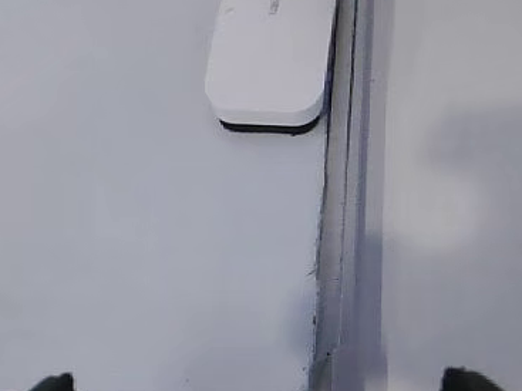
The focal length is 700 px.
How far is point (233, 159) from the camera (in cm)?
35.8
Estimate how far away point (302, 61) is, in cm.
35.2
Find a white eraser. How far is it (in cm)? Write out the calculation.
Position in the image: (266, 76)
Edges: (214, 33), (329, 47)
Span in pixels = √((329 - 214)² + (47 - 33)²) = 116 px
True span ≈ 6.1 cm
Depth = focal length × true span / span in pixels = 700 × 6.1 / 116 = 36.8 cm
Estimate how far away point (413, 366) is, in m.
0.304
